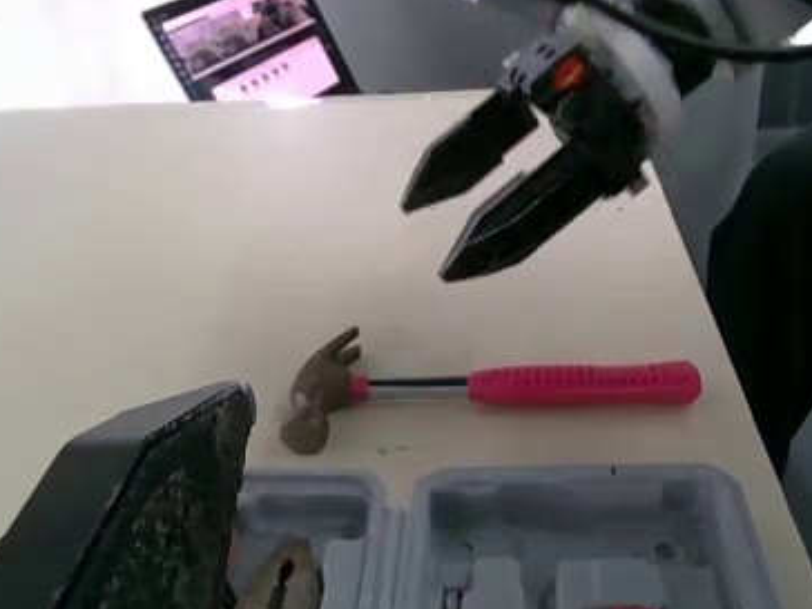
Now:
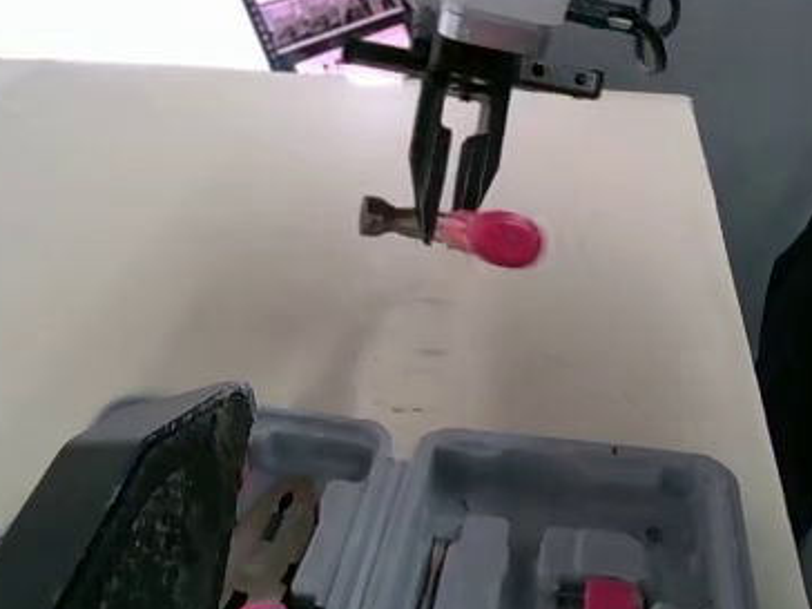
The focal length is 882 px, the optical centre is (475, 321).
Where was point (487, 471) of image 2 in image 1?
[486, 509]
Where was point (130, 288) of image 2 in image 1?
[79, 354]
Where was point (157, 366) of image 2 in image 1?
hidden
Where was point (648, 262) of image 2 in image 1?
[608, 263]
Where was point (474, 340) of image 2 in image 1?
[447, 367]
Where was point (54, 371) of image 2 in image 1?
[12, 455]
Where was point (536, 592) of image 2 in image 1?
out of view
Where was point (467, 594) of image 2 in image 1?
out of view
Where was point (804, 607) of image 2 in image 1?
out of view
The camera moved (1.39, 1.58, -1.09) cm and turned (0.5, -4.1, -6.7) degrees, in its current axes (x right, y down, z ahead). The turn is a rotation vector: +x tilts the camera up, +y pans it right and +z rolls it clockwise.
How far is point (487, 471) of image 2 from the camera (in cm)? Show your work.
Same point in image 1: (486, 509)
Lens distortion: small
With the camera's turn undone = (486, 509) rotated by (-0.5, 4.1, 6.7) degrees = (527, 521)
Parallax in y = 521 - 471 = 50 px
Pixels from centre = 521 - 321 = 200 px
Depth = (focal length · move down - pixels from centre · move ahead) / parallax = (882 · 1.58 - 200 · (-1.09)) / 50 = (1393.56 - (-218)) / 50 = 1611.56 / 50 = 32.2 cm
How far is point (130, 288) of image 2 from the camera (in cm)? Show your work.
Same point in image 1: (79, 354)
Lens distortion: small
With the camera's turn undone = (79, 354) rotated by (-0.5, 4.1, 6.7) degrees = (151, 319)
Parallax in y = 319 - 288 = 31 px
Pixels from centre = 319 - 321 = -2 px
Depth = (focal length · move down - pixels from centre · move ahead) / parallax = (882 · 1.58 - (-2) · (-1.09)) / 31 = (1393.56 - 2.18) / 31 = 1391.38 / 31 = 44.9 cm
